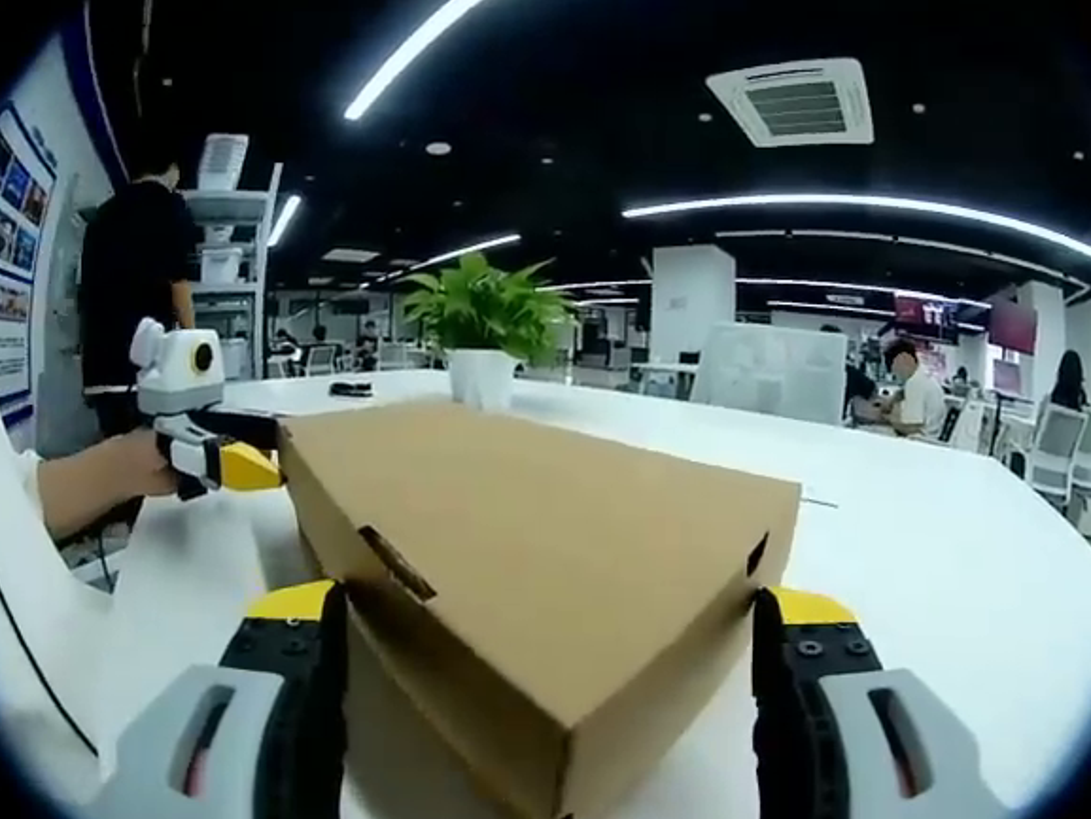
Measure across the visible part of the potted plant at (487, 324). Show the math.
Actual span ≈ 26.2 cm
Opposite edges: (442, 351), (549, 289)
Apparent span = √((549 − 442)² + (351 − 289)²) = 124 px
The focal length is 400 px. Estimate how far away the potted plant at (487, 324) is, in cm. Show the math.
Depth = focal length × actual span / apparent span = 400 × 26.2 / 124 = 84.5 cm
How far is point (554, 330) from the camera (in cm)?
85.1
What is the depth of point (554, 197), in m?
3.890
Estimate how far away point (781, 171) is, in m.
2.426
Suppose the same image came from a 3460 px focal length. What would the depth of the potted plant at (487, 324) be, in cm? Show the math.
Depth = focal length × actual span / apparent span = 3460 × 26.2 / 124 = 731.1 cm
